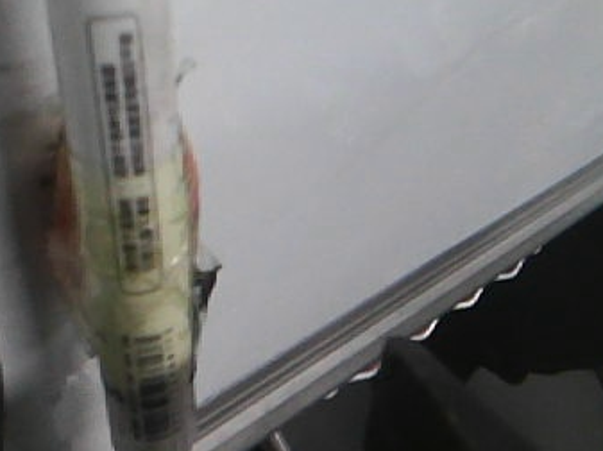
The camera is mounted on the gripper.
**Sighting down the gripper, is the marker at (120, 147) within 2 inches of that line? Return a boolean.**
True

